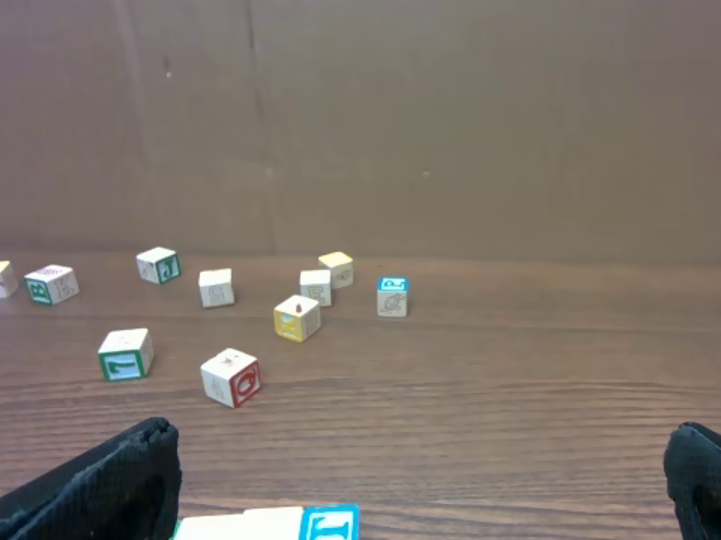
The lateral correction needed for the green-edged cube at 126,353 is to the left.
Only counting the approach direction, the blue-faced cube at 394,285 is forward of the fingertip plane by fifteen inches.
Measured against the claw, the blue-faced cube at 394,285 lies left.
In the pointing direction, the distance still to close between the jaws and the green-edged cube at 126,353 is ten inches.
